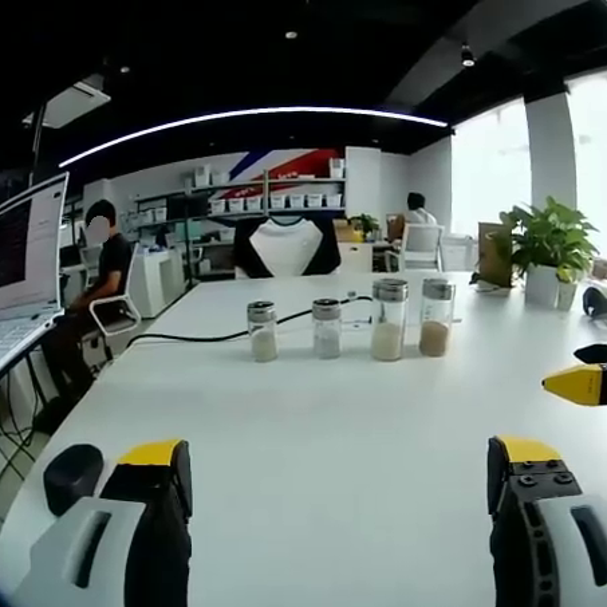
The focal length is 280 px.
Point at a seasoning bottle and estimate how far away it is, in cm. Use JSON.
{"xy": [390, 291], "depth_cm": 41.9}
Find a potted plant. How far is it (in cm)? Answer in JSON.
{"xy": [551, 241], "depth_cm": 69.1}
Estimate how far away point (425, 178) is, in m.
4.648
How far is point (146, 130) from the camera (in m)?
2.540
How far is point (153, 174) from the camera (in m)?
4.164
